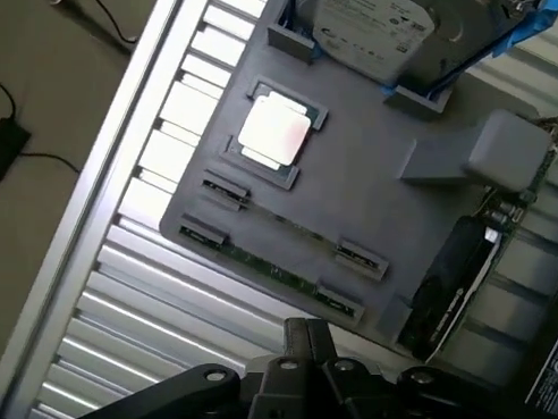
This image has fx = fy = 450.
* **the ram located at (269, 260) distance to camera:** 33.2 cm
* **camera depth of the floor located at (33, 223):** 118.9 cm
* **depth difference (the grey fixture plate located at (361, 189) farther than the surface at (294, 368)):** 21.9 cm
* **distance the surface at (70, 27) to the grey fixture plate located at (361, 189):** 113.1 cm
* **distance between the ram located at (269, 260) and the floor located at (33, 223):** 108.0 cm
